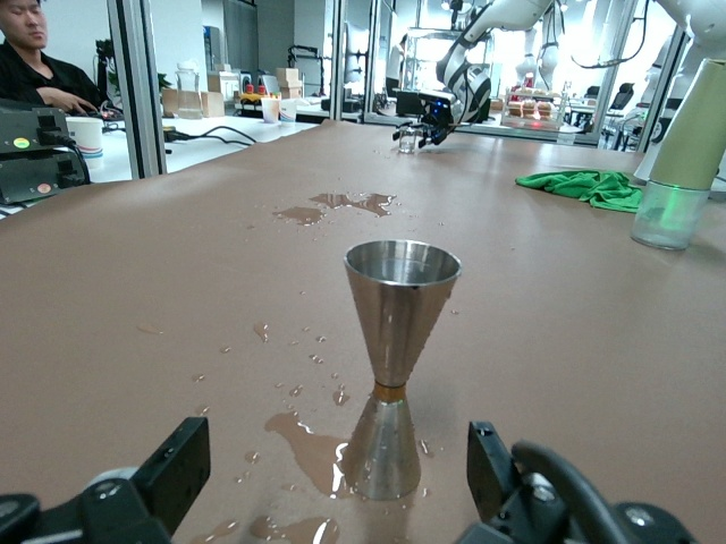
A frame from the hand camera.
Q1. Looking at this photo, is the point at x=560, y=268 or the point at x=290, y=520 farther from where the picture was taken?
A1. The point at x=560, y=268.

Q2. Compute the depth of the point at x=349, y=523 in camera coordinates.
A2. 19.8 centimetres.

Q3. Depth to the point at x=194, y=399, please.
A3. 26.3 centimetres.

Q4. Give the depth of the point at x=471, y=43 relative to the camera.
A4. 121.7 centimetres.

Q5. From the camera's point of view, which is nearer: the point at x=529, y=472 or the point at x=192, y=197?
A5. The point at x=529, y=472.

